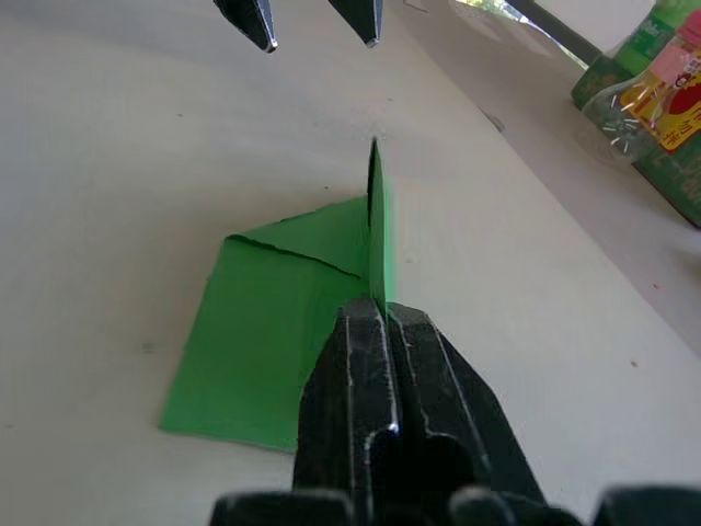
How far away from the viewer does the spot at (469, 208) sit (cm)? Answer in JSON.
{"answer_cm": 23.6}

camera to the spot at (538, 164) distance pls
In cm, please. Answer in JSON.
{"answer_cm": 31.7}

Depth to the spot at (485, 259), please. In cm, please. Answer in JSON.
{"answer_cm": 21.0}

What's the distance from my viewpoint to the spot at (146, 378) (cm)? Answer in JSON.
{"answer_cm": 11.6}

